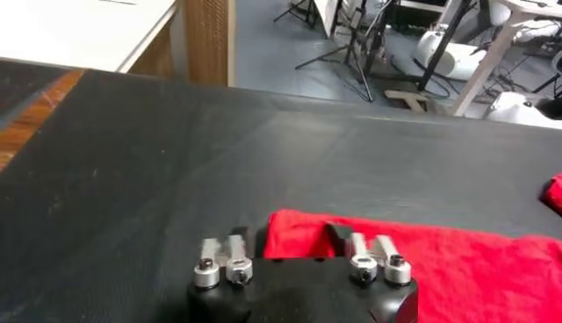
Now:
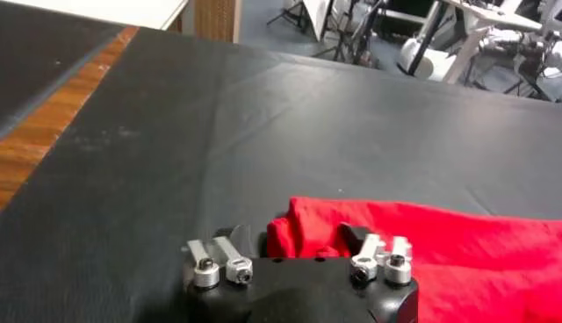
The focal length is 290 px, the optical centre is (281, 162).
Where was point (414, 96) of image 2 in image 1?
[465, 154]
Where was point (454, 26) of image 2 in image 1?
[477, 15]
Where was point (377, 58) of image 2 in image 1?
[391, 53]
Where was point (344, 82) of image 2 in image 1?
[366, 139]
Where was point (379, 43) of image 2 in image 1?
[394, 36]
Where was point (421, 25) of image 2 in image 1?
[438, 14]
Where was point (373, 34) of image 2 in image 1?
[387, 27]
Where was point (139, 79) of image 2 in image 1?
[56, 173]
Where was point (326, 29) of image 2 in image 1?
[336, 24]
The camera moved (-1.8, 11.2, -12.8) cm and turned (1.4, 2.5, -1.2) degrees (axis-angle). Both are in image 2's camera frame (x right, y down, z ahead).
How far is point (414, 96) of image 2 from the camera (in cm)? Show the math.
In image 1: (465, 154)
Lens distortion: small
Corrected for the turn = (465, 154) rotated by (-1.4, -2.5, 1.2) degrees = (448, 165)
Shift in y = 165 - 96 = 69 px
Pixels from centre = 165 - 162 = 3 px
Depth = (focal length * move down - pixels from centre * move ahead) / shift = (290 * 11.2 - 3 * (-12.8)) / 69 = (3248 - (-38.4)) / 69 = 3286.4 / 69 = 47.6 cm
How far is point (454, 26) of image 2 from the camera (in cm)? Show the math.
In image 1: (477, 15)
Lens distortion: small
Corrected for the turn = (477, 15) rotated by (-1.4, -2.5, 1.2) degrees = (460, 32)
Shift in x = 460 - 454 = 6 px, too small to triangulate
Depth: about 260.7 cm
